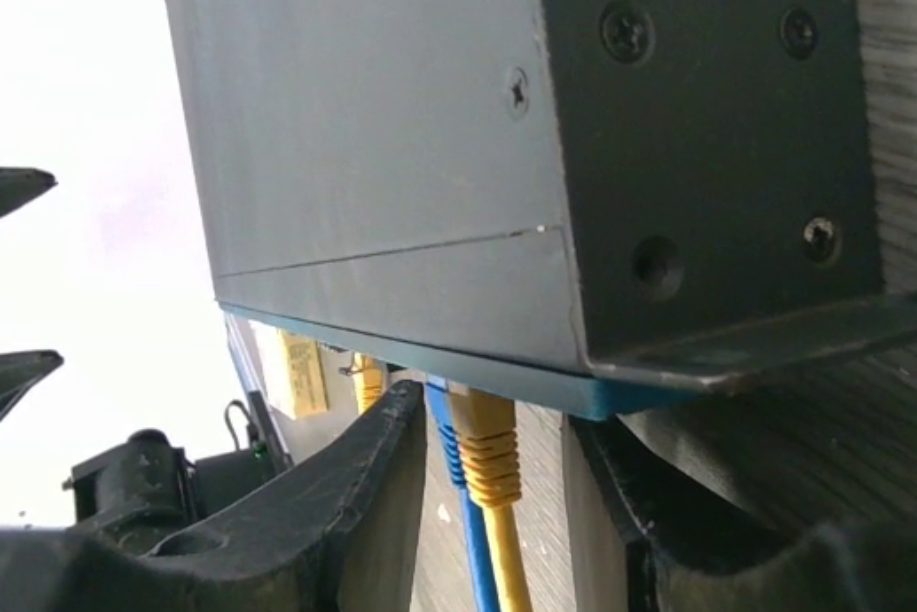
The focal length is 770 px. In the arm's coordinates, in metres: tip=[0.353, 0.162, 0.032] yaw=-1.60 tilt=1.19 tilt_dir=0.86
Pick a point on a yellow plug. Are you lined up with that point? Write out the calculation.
Yellow plug: pixel (490, 467)
Going straight down, the gripper lands at: (491, 400)
Offset right in the picture ~ 0.010 m
Offset up in the picture ~ -0.009 m
Picture right, in the arm's axes = (cos(yaw), sin(yaw)) = (cos(-1.60), sin(-1.60)) = (-0.029, -1.000)
Picture up, in the arm's axes = (-sin(yaw), cos(yaw)) = (1.000, -0.029)
Move = offset right * picture right + offset up * picture up = 0.010 * (-0.029, -1.000) + (-0.009) * (1.000, -0.029) = (-0.009, -0.010) m
Goal = tip + move = (0.353, 0.162) + (-0.009, -0.010) = (0.344, 0.152) m
Length of the move = sqrt((-0.009)**2 + (-0.010)**2) = 0.013 m
Lined up (within 0.02 m)? 0.013 < 0.02, so yes
